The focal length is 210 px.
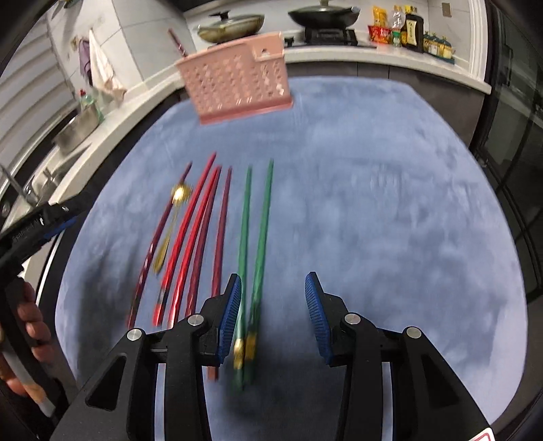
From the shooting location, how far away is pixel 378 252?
0.166 metres

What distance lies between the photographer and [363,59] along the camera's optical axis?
18.86 inches

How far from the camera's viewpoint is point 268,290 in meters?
0.168

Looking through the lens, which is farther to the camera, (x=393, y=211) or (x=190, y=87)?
(x=190, y=87)

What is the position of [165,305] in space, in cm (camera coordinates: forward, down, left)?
(17.5, 7.5, 10.4)

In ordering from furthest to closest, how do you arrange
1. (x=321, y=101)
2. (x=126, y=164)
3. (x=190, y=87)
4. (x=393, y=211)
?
(x=126, y=164), (x=321, y=101), (x=190, y=87), (x=393, y=211)

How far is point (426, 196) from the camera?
18.5 centimetres

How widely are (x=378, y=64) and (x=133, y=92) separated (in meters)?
0.970

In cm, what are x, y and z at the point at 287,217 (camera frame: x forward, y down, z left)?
(20.5, -1.0, -1.5)

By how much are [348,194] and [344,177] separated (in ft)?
0.082

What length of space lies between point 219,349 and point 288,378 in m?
0.094

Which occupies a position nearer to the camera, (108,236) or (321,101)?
(108,236)

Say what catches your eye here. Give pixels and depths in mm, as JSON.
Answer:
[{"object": "mat", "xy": [373, 204], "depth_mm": 194}, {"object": "gold spoon", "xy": [170, 224], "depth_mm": 232}]

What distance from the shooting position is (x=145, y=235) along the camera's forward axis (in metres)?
0.231

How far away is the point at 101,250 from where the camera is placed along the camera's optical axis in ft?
0.776

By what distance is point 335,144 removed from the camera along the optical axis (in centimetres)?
25.5

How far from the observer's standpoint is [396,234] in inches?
6.70

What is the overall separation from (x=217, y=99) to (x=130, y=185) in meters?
0.220
